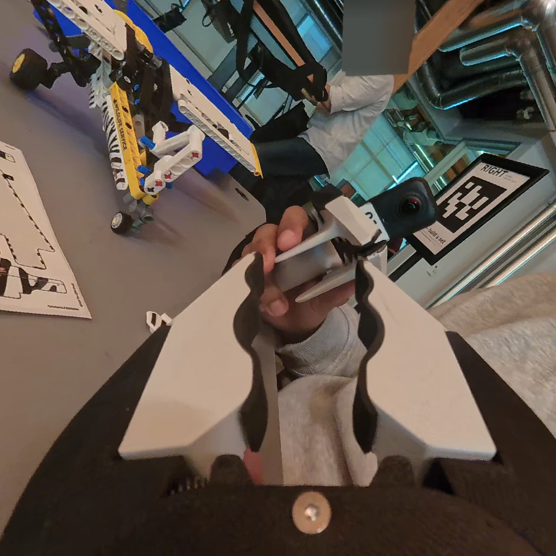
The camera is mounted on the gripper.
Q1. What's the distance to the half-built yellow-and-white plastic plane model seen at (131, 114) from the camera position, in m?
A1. 0.267

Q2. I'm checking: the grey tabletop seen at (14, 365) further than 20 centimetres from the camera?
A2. No

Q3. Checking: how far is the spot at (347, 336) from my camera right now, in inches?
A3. 12.2

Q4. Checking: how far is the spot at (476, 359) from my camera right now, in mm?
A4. 76

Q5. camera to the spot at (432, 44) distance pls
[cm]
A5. 248.7

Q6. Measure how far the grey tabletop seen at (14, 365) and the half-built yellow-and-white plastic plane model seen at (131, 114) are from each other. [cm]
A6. 20.6

